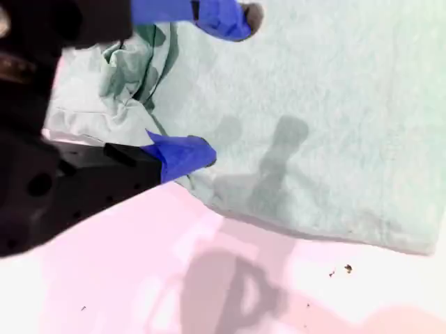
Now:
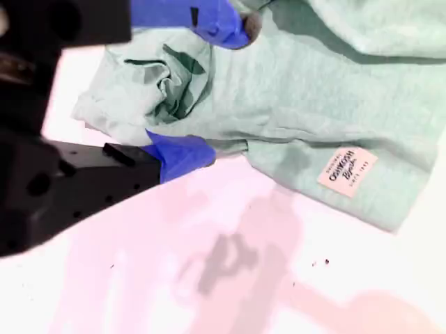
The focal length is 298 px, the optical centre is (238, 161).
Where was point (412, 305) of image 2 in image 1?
out of view
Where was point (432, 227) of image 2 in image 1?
out of view
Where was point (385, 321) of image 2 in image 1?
out of view
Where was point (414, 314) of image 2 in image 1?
out of view
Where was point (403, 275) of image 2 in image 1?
out of view
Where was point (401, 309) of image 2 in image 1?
out of view
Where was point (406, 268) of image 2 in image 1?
out of view
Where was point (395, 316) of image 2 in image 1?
out of view
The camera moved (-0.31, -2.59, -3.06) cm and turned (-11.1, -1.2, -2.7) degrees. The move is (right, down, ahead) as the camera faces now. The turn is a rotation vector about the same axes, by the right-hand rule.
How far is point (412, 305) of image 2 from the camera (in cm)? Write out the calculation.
Match in image 1: out of view, so can't triangulate
Depth by eye ≈ 12.7 cm
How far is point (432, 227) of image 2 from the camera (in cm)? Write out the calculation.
Match in image 1: out of view, so can't triangulate
Depth by eye ≈ 12.5 cm
